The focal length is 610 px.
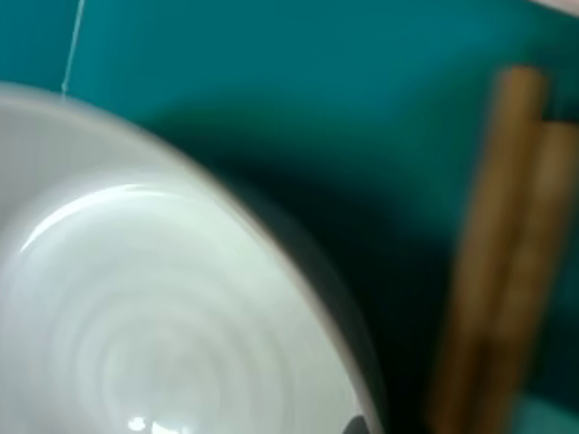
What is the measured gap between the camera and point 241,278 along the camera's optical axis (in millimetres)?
122

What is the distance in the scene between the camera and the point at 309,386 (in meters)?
0.119

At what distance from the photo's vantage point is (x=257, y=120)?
0.127 m

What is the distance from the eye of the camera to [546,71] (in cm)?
9.4

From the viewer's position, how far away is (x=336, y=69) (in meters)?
0.115

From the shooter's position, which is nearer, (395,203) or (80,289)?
(395,203)

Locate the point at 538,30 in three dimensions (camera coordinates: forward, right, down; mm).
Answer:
(94, 41, -30)

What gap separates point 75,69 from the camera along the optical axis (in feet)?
0.505

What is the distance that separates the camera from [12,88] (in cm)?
15.8

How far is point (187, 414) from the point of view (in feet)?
0.434

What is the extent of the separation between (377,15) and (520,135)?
0.035 meters

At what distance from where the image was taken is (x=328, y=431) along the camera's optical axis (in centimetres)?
11.8

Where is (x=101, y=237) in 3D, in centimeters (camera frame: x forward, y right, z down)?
(13.3, -3.8, 0.4)

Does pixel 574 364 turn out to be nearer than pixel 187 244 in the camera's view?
Yes

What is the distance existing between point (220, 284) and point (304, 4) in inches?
2.24

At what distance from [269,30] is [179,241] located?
0.046m

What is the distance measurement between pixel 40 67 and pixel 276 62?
66 mm

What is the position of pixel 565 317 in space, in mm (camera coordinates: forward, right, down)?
(96, 46, 17)

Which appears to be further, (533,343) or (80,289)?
(80,289)

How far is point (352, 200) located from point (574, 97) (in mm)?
44

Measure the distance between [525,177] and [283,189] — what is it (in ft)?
0.161
